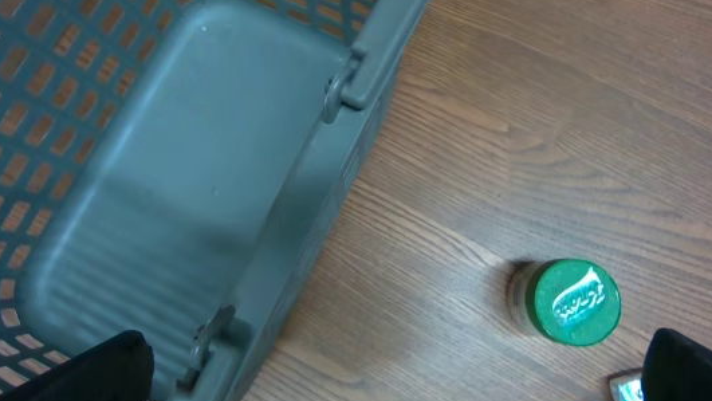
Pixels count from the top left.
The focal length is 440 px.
Estimate the camera's range to the point at <256, 14>. Answer: roughly 458 mm
distance from camera to the point at <443, 35>? Answer: roughly 455 mm
I'd like the distance from the camera to the point at <144, 319>. Answer: roughly 414 mm
I need the actual distance from the point at <424, 101> to the point at <687, 32>, not the on-screen one. Answer: roughly 288 mm
What is the distance between the camera and the point at <587, 111>? Answer: roughly 426 mm
What is the distance between the point at <523, 71> and the point at <443, 35>, measured point to point? Answer: roughly 92 mm
